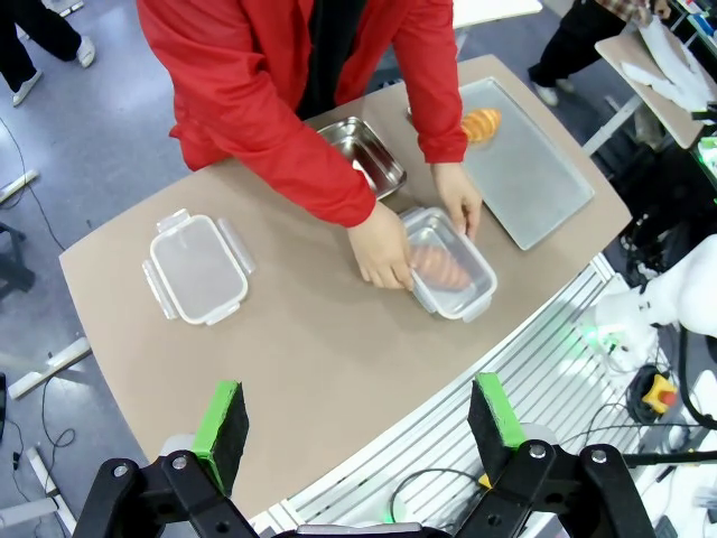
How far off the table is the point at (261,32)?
It's 0.328 meters up.
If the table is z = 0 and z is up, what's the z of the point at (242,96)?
Its height is 0.280 meters.
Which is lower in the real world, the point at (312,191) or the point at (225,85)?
It's the point at (312,191).
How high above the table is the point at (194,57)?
Its height is 0.330 meters.
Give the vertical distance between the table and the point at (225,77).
It's 0.305 meters up.
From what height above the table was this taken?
It's 0.677 meters up.
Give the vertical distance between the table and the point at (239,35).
It's 0.342 meters up.
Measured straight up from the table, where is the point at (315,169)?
It's 0.206 meters up.
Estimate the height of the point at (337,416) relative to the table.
Its height is 0.000 meters.
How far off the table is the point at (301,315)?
It's 0.000 meters up.
